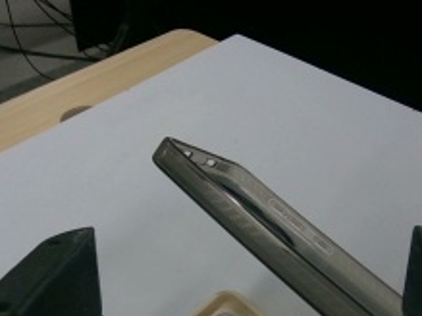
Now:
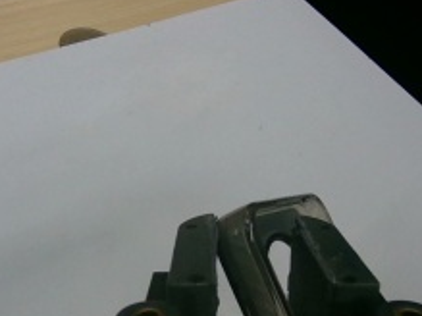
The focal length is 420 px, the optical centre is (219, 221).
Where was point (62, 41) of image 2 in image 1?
[62, 119]
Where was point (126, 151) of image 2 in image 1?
[127, 183]
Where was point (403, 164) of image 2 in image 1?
[368, 140]
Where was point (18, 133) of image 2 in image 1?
[39, 190]
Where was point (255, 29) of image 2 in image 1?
[215, 72]
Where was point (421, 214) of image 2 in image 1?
[393, 175]
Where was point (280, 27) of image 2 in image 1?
[236, 65]
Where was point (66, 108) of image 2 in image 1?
[73, 164]
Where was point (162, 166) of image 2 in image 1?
[159, 188]
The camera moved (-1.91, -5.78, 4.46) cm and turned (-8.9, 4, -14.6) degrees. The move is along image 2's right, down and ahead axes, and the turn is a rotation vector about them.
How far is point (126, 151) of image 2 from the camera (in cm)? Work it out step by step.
Same point in image 1: (127, 183)
Lens distortion: small
Corrected for the turn = (127, 183) rotated by (8.9, -4, 14.6) degrees = (114, 88)
Shift in y = 88 - 151 = -63 px
Pixels from centre = 88 - 221 = -133 px
Depth = (focal length * move down - pixels from centre * move ahead) / shift = (420 * (-5.78) - (-133) * 4.46) / (-63) = (-2427.6 - (-593.18)) / (-63) = -1834.42 / (-63) = 29.1 cm
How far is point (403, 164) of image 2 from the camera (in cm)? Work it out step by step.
Same point in image 1: (368, 140)
Lens distortion: small
Corrected for the turn = (368, 140) rotated by (8.9, -4, 14.6) degrees = (365, 111)
Shift in y = 111 - 164 = -53 px
Pixels from centre = 111 - 221 = -110 px
Depth = (focal length * move down - pixels from centre * move ahead) / shift = (420 * (-5.78) - (-110) * 4.46) / (-53) = (-2427.6 - (-490.6)) / (-53) = -1937 / (-53) = 36.5 cm
